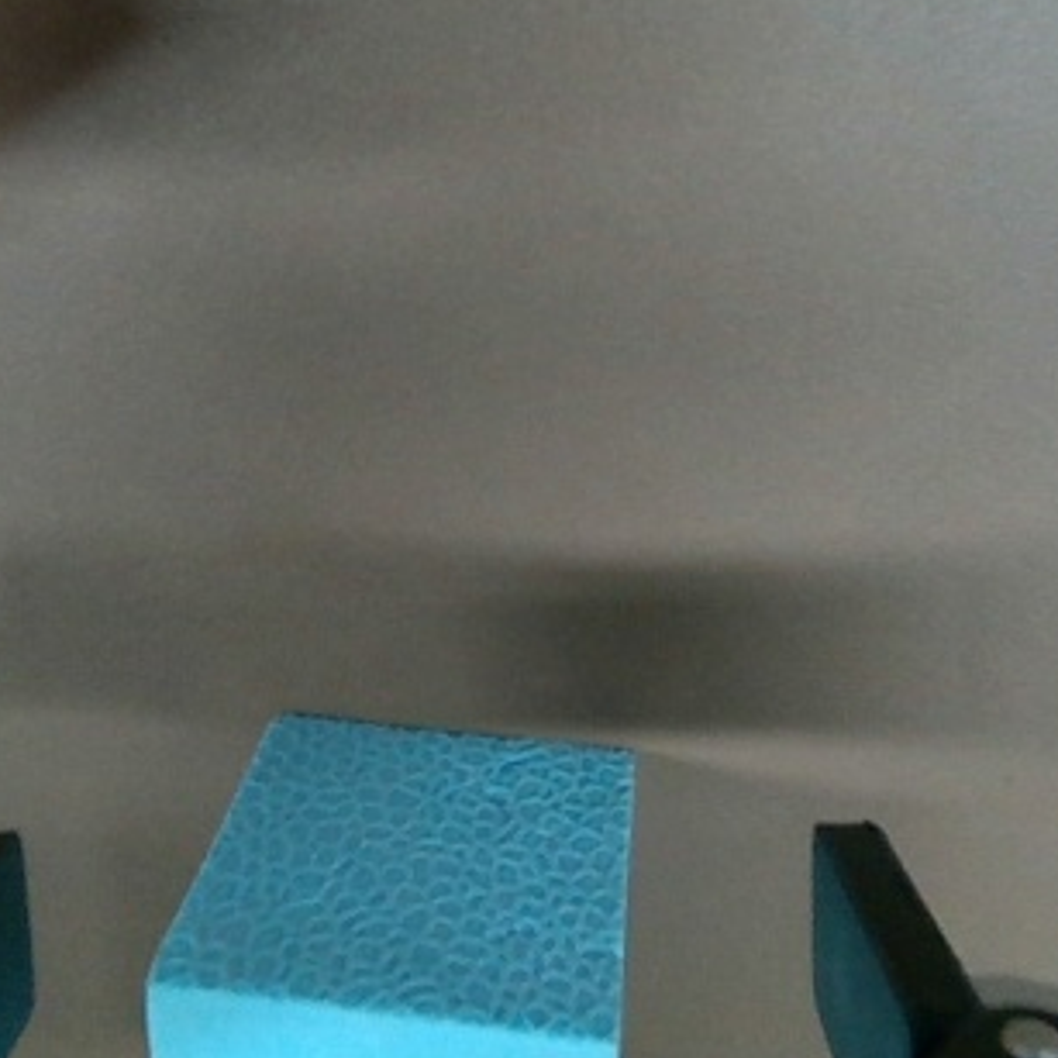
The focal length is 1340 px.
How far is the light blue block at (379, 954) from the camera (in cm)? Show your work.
Physical span ≈ 6.0 cm
Endpoints: (162, 943), (626, 967)
Apparent span = sqrt((626 - 162)^2 + (967 - 943)^2) = 465 px
Distance from the camera = focal length * physical span / apparent span = 1340 * 6.0 / 465 = 17.3 cm
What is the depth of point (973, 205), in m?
0.18
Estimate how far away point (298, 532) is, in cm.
20.6
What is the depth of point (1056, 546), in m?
0.19
